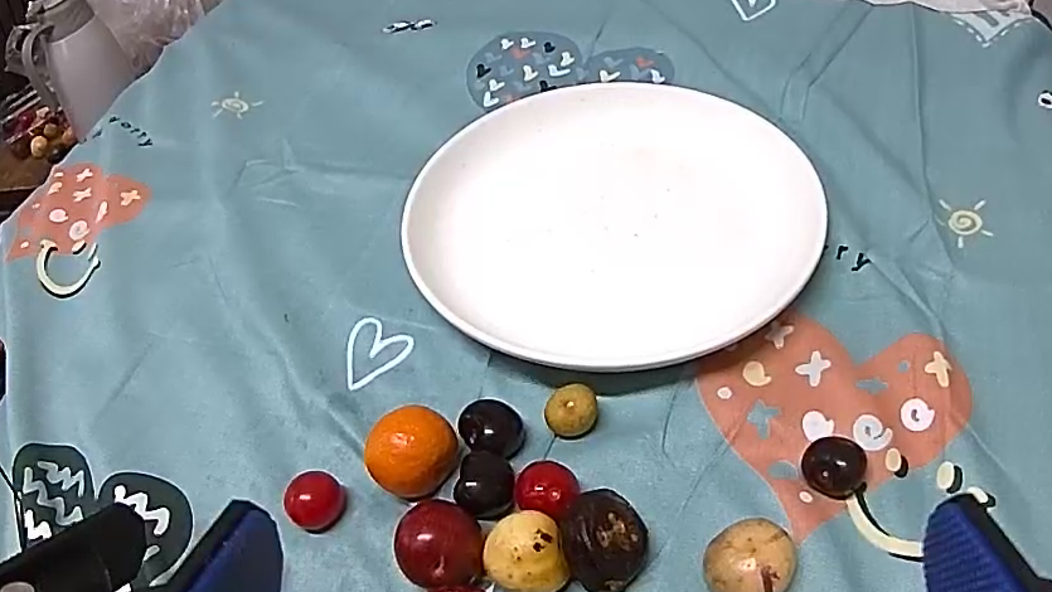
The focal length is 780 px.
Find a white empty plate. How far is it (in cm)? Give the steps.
Location: (617, 244)
Endpoints: (404, 262), (822, 179)
Apparent size = √((822 - 404)² + (262 - 179)²) = 426 px
Actual size ≈ 26.0 cm
Distance from the camera = focal length · actual size / apparent size = 780 · 26.0 / 426 = 47.6 cm
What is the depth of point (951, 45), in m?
0.613
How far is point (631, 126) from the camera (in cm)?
54.9
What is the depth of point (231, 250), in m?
0.496
